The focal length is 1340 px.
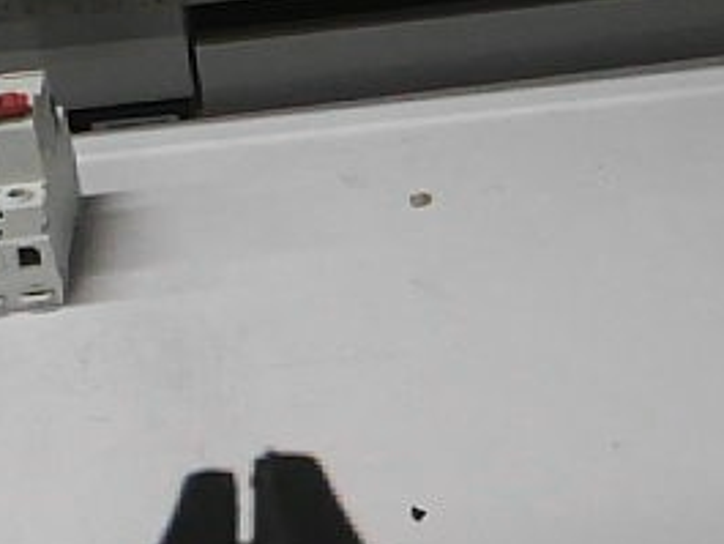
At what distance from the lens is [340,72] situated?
1.891 feet

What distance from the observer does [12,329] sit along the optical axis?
0.453m

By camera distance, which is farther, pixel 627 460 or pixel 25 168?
pixel 25 168

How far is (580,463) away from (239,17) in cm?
27.3

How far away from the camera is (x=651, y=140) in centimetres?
53.2

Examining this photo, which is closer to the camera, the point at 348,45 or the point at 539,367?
the point at 539,367

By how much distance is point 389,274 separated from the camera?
467 mm

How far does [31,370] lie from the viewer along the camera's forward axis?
1.421 ft

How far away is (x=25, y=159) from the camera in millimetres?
447

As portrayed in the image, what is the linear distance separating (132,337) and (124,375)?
2.2 cm

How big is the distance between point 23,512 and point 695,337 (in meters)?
0.208

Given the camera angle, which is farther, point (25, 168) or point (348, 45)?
point (348, 45)

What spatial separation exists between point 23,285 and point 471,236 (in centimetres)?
15.8

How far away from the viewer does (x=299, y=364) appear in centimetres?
42.7

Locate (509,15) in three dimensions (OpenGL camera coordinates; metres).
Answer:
(0.062, 0.108, -0.568)

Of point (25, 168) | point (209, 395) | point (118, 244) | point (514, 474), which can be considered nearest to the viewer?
point (514, 474)

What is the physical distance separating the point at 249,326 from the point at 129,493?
8.4cm

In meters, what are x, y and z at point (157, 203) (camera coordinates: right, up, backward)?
(-0.080, 0.027, -0.520)

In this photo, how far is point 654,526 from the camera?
359mm

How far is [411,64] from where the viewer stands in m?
0.578

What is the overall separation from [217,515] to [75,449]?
0.307m

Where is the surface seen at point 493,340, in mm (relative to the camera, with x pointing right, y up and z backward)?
(41, -21, -431)

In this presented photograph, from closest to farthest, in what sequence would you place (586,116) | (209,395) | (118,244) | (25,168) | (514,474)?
(514,474) → (209,395) → (25,168) → (118,244) → (586,116)
